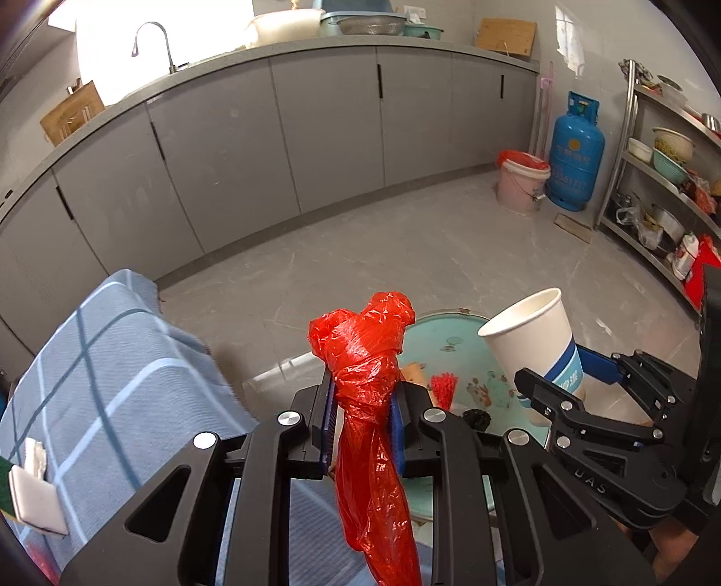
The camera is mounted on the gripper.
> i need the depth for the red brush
Maybe 38.3 centimetres.
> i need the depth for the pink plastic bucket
About 104.5 centimetres from the camera.
